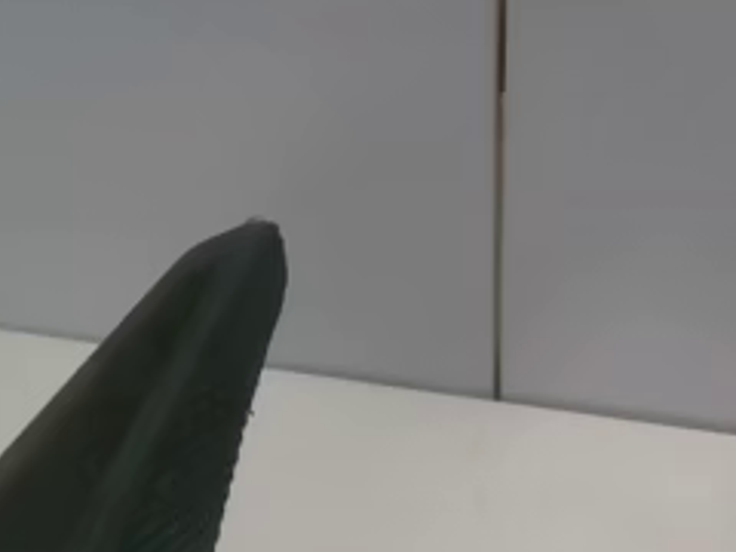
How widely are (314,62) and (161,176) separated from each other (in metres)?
0.097

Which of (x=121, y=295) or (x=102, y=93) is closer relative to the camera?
(x=102, y=93)

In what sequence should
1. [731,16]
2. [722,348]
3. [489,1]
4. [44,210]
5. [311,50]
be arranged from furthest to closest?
[44,210], [722,348], [311,50], [489,1], [731,16]

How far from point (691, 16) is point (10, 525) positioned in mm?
300

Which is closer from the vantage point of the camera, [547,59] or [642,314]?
[547,59]

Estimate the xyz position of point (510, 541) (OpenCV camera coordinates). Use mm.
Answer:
(61, 112, 415)

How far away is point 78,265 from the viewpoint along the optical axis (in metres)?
0.499

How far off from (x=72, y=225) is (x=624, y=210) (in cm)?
25.1

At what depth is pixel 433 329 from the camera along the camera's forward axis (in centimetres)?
46.0

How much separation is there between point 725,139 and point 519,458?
6.93 inches

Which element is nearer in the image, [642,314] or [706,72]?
[706,72]

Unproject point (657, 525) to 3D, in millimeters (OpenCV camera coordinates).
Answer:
(125, 108, 412)

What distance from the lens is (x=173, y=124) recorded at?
0.426 meters

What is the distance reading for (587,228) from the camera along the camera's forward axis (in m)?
0.397

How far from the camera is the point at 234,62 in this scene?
39.6cm

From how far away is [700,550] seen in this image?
1.318ft

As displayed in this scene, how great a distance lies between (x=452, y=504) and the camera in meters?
0.433

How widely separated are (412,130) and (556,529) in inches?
7.02

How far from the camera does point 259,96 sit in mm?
403

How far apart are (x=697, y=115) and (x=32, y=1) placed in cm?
25.3

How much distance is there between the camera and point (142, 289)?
49.7cm

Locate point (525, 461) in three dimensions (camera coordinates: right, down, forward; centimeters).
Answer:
(7.3, 8.5, 44.8)

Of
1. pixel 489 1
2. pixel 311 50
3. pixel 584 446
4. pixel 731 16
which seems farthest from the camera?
pixel 584 446
